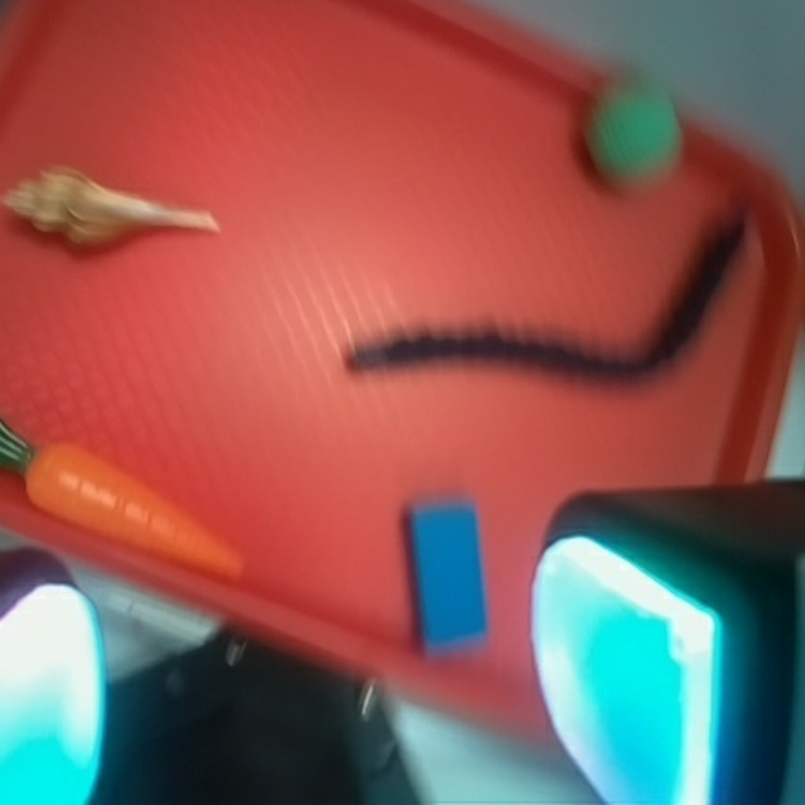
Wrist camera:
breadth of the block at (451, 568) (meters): 0.031
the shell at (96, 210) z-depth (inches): 9.6
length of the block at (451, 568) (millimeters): 67
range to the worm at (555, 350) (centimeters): 28.7
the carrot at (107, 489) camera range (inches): 9.5
